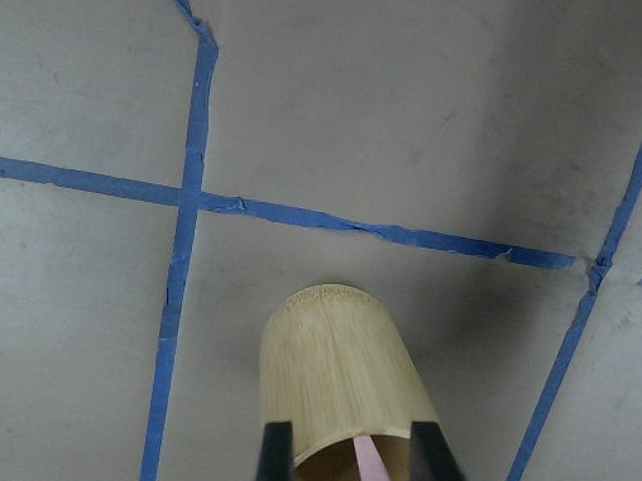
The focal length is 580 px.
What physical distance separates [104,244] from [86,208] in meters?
0.021

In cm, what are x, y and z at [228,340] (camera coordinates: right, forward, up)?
(-5.3, 33.3, -5.7)

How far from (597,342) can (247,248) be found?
0.722 ft

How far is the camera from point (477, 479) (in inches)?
15.22

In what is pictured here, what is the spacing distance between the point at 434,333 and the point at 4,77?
263mm

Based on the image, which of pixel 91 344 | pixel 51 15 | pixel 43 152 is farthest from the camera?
pixel 91 344

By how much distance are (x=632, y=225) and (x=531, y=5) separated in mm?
137

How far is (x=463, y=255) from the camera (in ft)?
1.076

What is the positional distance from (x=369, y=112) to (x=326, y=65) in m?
0.032

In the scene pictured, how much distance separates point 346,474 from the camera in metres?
0.293

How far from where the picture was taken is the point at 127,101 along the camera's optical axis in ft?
0.926

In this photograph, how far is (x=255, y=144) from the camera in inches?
11.63

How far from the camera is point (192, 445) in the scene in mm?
356

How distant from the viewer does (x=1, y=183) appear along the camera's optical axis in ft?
0.952

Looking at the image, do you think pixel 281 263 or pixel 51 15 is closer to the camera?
pixel 51 15

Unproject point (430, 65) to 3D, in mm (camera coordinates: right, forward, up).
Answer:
(54, 290, 87)

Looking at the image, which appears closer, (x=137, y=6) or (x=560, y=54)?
(x=137, y=6)

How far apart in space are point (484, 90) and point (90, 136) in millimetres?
198

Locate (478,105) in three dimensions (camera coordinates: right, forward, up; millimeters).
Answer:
(80, 299, 69)

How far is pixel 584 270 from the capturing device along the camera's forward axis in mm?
339

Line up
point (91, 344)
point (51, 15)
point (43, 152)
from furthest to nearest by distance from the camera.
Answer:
1. point (91, 344)
2. point (43, 152)
3. point (51, 15)

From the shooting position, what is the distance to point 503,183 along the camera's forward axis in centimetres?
31.5

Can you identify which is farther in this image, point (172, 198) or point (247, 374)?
point (247, 374)
